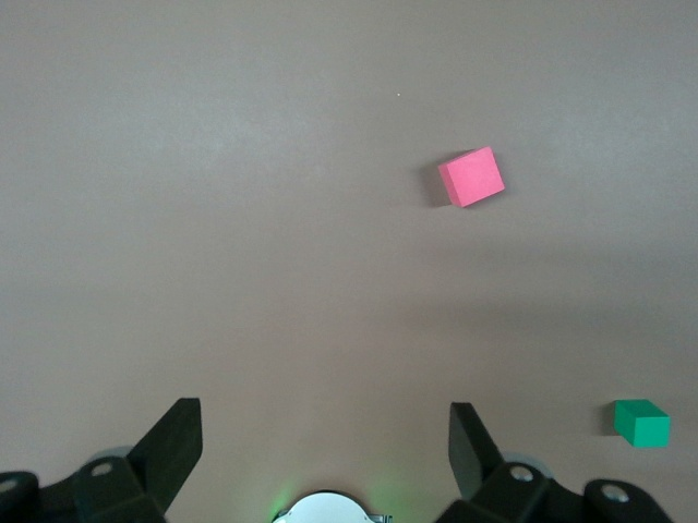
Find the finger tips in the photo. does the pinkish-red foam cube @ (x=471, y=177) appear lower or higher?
higher
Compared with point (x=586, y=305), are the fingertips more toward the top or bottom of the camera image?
bottom
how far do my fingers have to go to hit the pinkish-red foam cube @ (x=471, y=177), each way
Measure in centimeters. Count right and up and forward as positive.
16.2, 14.3, 39.0
